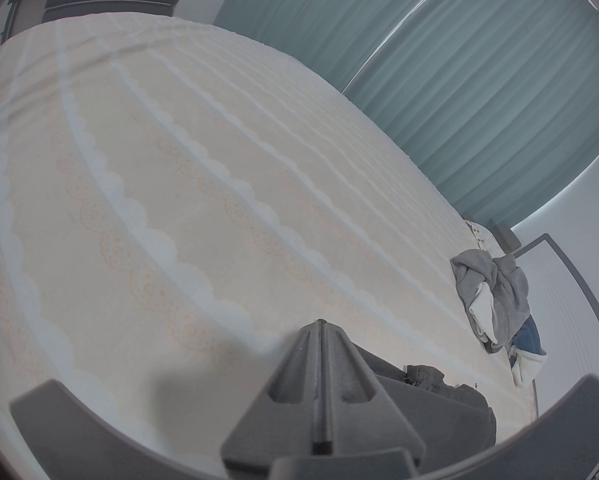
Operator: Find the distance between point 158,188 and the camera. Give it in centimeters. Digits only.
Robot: 11.4
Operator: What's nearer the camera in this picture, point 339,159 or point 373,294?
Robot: point 373,294
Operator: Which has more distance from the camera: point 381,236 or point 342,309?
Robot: point 381,236
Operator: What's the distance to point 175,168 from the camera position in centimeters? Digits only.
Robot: 12.9
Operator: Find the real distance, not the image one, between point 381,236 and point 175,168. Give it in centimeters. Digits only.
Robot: 23.3
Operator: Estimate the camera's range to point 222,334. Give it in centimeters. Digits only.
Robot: 9.5
